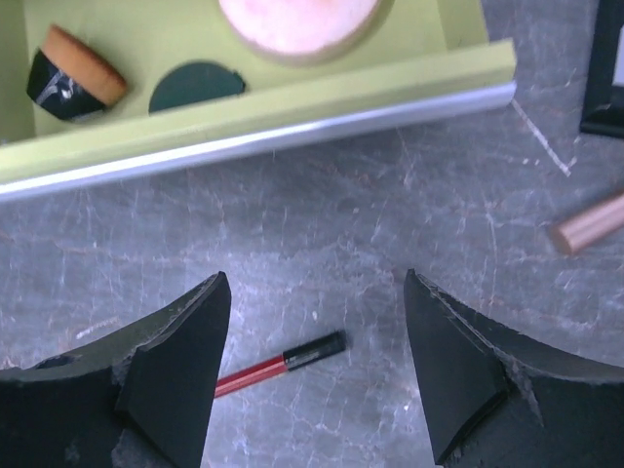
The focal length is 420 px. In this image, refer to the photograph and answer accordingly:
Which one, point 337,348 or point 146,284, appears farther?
point 146,284

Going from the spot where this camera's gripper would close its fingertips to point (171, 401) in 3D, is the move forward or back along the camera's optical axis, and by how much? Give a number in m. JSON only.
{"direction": "back", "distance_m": 0.059}

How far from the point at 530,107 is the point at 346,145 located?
124 millimetres

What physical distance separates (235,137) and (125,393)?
0.114 m

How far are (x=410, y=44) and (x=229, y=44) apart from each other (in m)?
0.095

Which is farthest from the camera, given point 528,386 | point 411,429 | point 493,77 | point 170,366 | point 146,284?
point 146,284

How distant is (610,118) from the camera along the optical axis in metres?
0.248

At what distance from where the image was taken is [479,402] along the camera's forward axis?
0.080 m

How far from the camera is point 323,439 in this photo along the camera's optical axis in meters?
0.264

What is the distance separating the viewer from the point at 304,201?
0.289 metres

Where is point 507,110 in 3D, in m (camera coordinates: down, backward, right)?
(-0.082, -0.277, 0.130)

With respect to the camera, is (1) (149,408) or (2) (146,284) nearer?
(1) (149,408)

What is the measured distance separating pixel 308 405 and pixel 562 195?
0.210m

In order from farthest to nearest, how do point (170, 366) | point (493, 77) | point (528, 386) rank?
point (493, 77)
point (170, 366)
point (528, 386)

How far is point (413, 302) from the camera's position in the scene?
13.4 centimetres

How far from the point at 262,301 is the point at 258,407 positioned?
0.222 ft

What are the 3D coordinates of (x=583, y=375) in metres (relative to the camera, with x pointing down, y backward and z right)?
(0.021, -0.061, 0.040)

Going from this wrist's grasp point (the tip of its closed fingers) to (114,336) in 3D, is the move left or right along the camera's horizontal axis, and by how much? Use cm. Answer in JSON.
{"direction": "left", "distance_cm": 4.4}

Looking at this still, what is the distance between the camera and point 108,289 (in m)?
0.301

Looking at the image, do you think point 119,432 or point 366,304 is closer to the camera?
point 119,432

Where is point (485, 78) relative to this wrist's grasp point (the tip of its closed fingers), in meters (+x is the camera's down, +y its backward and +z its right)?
(-0.074, -0.002, 0.061)

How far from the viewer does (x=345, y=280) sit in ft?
0.907

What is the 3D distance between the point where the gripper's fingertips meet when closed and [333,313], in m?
0.130

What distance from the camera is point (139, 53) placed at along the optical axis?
233 mm

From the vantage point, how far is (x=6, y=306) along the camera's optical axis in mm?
312

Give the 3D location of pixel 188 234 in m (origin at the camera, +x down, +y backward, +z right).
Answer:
(0.000, -0.298, -0.087)

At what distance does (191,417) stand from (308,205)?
19.6 cm
